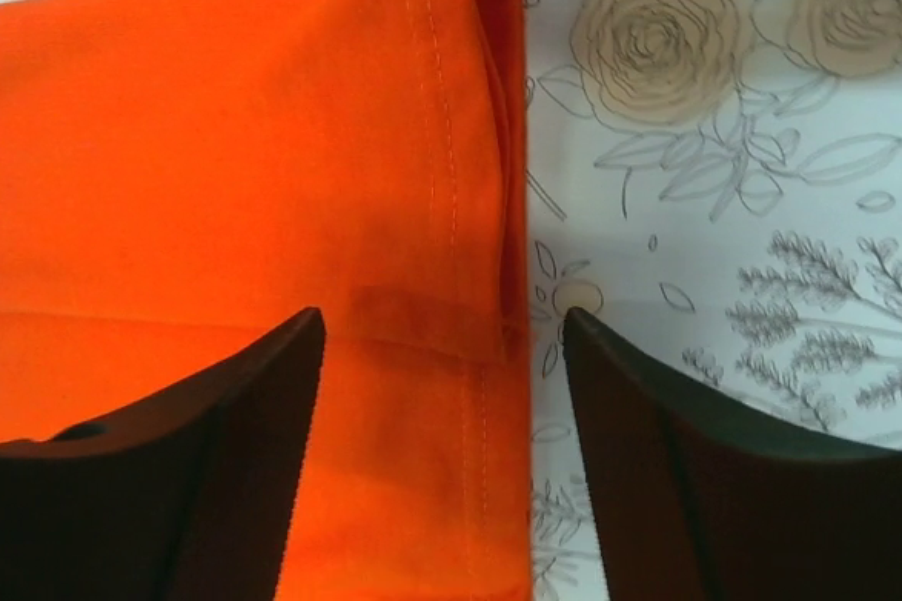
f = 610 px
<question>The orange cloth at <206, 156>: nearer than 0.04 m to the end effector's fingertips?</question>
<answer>No.</answer>
